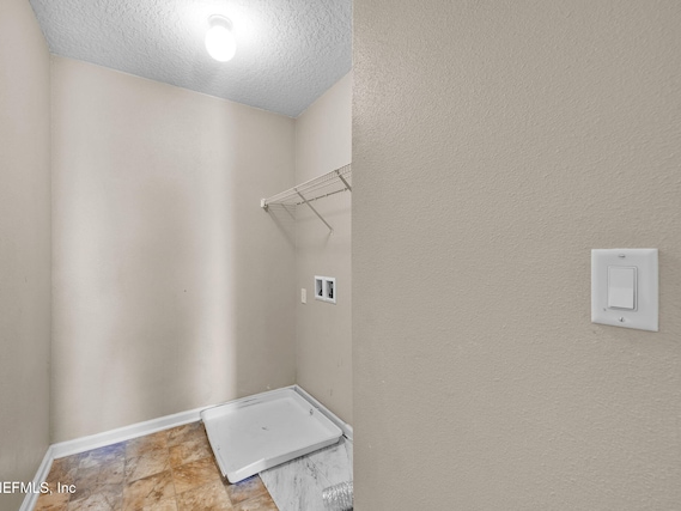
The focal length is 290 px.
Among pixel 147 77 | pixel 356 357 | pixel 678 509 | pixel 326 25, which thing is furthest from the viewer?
pixel 147 77

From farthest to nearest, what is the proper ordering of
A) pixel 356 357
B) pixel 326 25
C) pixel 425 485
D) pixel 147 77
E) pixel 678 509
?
pixel 147 77
pixel 326 25
pixel 356 357
pixel 425 485
pixel 678 509

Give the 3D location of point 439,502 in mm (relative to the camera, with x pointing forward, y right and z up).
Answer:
(621, 203, -511)

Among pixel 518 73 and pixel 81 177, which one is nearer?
pixel 518 73

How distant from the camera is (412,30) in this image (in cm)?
67

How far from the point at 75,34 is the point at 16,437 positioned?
1805mm

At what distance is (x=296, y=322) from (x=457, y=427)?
184 centimetres

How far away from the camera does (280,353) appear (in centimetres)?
225

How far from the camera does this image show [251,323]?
212cm

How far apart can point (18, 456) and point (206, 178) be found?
1.59 metres

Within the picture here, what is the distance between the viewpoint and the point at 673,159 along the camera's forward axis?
0.37m

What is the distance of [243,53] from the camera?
1.56 metres

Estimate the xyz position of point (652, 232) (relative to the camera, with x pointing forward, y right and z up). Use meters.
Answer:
(0.38, 0.38, 0.03)

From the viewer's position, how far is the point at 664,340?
38cm

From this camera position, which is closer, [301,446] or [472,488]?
[472,488]

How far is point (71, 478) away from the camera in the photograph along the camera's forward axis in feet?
4.51

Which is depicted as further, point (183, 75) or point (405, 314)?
point (183, 75)

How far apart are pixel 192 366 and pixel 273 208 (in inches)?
48.3

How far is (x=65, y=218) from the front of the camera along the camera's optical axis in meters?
1.53

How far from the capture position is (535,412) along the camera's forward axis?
0.48 metres

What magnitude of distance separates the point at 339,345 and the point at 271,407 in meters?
0.73

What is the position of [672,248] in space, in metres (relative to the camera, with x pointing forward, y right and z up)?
(0.37, 0.39, 0.01)

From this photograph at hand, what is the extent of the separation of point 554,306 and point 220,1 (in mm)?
1639
